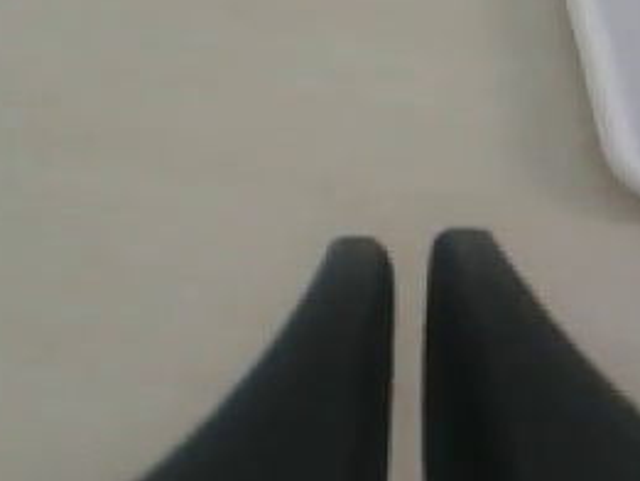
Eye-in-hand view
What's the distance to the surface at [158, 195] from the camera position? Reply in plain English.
The distance between the lens and the surface at [158, 195] is 41.5 cm.

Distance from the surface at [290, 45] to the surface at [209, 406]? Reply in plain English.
The 3D distance between the surface at [209, 406] and the surface at [290, 45] comes to 18.8 cm.

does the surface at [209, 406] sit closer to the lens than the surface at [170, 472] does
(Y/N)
N

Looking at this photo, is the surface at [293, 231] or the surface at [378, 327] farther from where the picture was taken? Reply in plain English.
Seen from the camera, of the surface at [293, 231] and the surface at [378, 327] the further one is the surface at [293, 231].

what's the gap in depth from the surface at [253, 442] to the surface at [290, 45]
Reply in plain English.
From the viewpoint, the surface at [290, 45] is farther than the surface at [253, 442] by approximately 40.9 cm.

